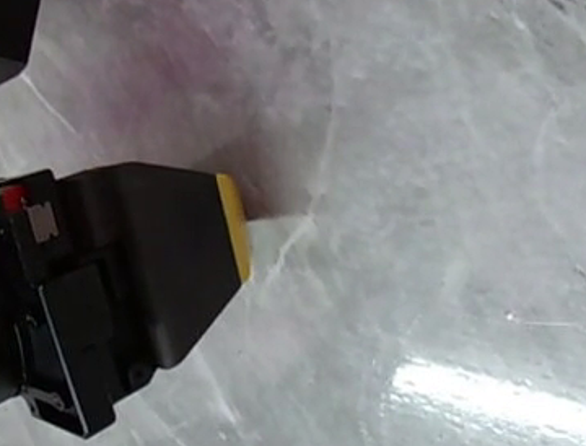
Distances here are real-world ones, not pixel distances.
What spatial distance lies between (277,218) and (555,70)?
0.360ft

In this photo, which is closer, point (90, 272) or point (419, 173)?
point (90, 272)

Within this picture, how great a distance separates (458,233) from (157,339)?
9.1 cm

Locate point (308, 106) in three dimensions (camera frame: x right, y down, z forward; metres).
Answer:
(0.005, -0.038, 0.221)

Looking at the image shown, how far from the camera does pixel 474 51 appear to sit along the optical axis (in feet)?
0.596

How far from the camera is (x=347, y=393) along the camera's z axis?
23.3 centimetres

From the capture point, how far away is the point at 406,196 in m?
0.205

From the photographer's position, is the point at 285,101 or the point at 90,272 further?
the point at 285,101

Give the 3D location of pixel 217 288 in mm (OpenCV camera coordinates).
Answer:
(-23, 20, 207)

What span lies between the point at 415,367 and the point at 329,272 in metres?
0.042

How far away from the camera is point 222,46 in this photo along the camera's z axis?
9.43 inches

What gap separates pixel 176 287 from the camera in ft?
0.639

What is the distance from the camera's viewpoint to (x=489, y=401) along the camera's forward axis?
0.651ft

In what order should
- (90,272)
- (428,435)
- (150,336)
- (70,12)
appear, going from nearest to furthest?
(90,272), (150,336), (428,435), (70,12)

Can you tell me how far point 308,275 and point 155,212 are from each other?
0.065 metres

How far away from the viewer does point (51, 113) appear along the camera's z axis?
316 mm

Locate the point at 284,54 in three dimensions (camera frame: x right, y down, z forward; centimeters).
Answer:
(-0.3, -5.6, 22.3)

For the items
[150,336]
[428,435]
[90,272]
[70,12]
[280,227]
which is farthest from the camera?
[70,12]

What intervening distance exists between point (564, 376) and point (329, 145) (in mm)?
101

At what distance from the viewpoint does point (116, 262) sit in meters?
0.187

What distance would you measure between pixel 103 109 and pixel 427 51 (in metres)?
0.154

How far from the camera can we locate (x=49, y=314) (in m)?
0.160

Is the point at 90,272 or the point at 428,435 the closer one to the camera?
the point at 90,272
